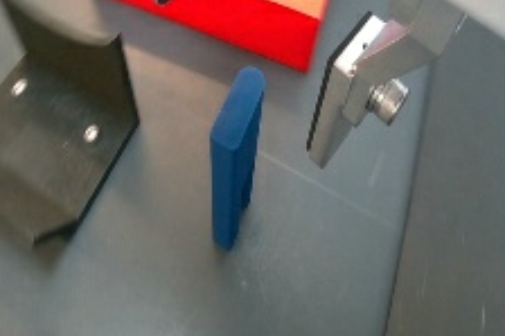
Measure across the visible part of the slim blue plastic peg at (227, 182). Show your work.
Actual size ≈ 10.4 cm
Endpoints: (219, 246), (243, 67)
Size in the image = √((243 − 219)² + (246 − 67)²) = 181 px
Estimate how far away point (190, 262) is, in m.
0.241
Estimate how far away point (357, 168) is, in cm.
27.5
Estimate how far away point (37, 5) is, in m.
0.349
